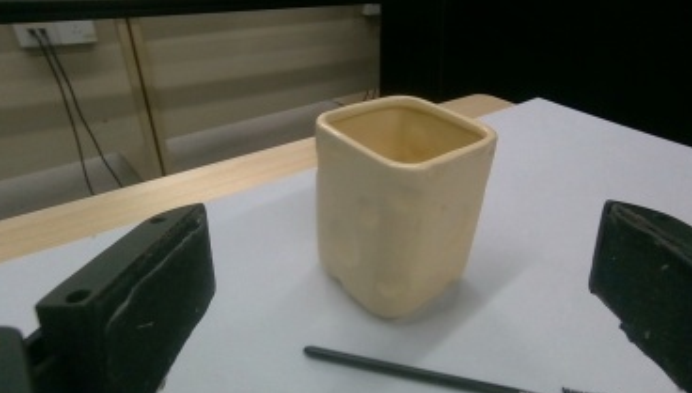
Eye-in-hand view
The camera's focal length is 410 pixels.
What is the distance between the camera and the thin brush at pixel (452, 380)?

About 21.2 cm

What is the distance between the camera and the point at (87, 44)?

About 112.6 cm

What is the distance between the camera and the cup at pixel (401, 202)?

About 19.5 cm

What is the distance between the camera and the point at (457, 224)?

About 22.9 cm

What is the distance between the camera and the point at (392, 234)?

About 20.6 cm

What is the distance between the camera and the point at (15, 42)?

About 103.4 cm

